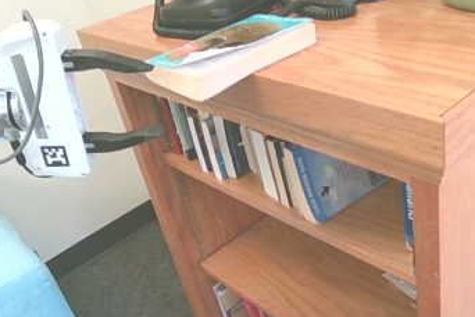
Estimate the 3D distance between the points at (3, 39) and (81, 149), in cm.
15.6
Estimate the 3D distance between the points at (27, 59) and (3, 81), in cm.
3.9
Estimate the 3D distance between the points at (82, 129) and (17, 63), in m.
0.115
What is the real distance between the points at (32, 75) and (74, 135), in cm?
8.6
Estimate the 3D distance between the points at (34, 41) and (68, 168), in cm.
17.1
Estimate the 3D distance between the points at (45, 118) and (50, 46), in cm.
9.5
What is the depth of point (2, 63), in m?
0.620
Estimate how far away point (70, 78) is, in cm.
66.7
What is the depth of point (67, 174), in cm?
70.9
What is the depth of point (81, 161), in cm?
70.0
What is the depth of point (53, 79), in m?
0.636
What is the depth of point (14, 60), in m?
0.624
